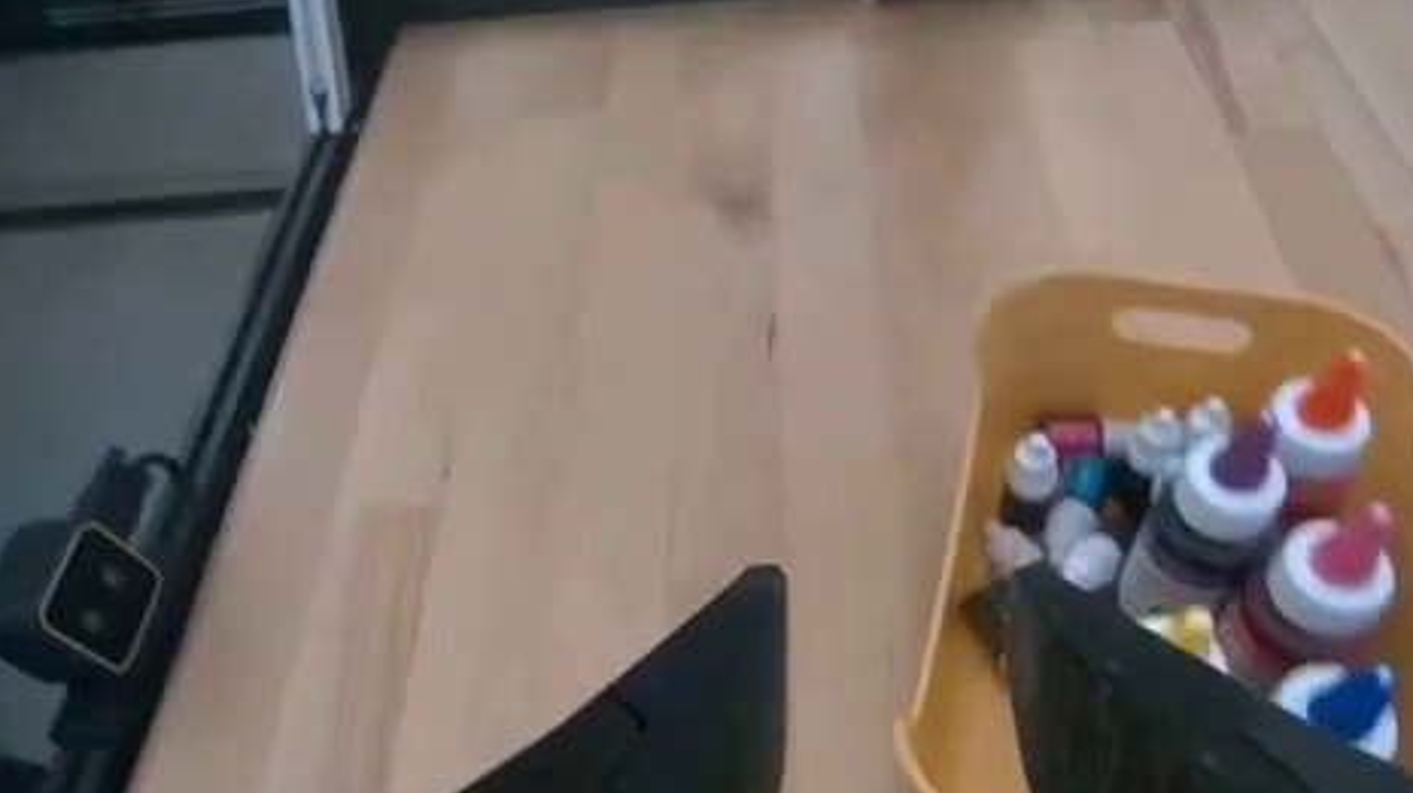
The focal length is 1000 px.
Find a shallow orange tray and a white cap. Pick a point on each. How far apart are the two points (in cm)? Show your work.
Shallow orange tray: at (1104, 344), depth ≈ 36.5 cm
White cap: at (1332, 575), depth ≈ 25.2 cm
Difference in the image plane ≈ 7.7 cm
Depth difference = 36.5 - 25.2 = 11.3 cm
Straight-line distance = √(difference in the image plane² + depth difference²) = √(7.7² + 11.3²) = 13.7 cm
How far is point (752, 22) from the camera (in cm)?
60.2
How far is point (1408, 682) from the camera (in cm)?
27.2
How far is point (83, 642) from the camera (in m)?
0.338
